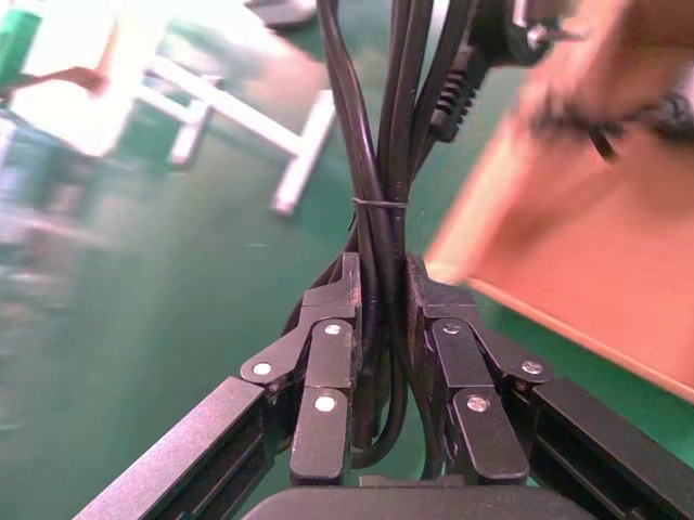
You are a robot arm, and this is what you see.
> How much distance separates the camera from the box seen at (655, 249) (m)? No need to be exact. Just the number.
0.34
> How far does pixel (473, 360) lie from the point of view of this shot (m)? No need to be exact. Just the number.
0.11
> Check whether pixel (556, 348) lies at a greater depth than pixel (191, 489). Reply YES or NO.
YES
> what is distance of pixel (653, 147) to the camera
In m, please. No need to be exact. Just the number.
0.36
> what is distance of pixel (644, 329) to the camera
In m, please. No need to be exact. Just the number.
0.33
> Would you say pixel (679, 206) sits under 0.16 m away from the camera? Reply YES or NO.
NO
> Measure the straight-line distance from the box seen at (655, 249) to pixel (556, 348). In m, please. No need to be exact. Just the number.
0.10
